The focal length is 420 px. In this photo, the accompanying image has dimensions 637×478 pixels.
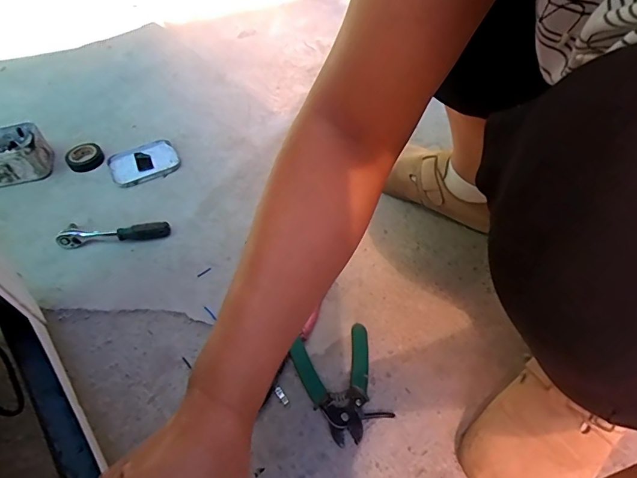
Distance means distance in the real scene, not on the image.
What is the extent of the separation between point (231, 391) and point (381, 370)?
269 mm

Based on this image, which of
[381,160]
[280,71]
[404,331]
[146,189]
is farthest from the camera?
[280,71]

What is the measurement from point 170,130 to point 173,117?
1.24 inches

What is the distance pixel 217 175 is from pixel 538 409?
21.22 inches

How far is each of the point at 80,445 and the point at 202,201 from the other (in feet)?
1.21

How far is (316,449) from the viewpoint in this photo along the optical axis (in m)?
0.43

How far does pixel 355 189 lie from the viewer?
0.969ft

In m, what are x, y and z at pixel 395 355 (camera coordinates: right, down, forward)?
(0.090, 0.137, 0.496)

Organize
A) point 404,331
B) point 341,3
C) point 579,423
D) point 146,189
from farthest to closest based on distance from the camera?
point 341,3 → point 146,189 → point 404,331 → point 579,423

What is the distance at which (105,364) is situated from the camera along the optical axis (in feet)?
1.62

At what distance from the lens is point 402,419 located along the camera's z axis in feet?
1.48

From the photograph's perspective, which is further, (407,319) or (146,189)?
(146,189)

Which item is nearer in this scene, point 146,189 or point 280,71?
point 146,189

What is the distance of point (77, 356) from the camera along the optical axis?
497mm

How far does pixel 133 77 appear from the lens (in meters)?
0.85

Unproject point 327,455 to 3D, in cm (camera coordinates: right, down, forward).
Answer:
(1.0, 22.1, 43.0)

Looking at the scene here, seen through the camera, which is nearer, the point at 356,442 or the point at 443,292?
the point at 356,442

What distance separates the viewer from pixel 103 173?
0.69 meters

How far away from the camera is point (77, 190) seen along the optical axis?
0.66 meters

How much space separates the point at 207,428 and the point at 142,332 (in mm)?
314

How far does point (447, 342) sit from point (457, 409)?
7.6 cm

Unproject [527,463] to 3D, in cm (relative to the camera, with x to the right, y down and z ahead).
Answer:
(19.3, 20.7, 38.9)

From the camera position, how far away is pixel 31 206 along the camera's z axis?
63.4 cm
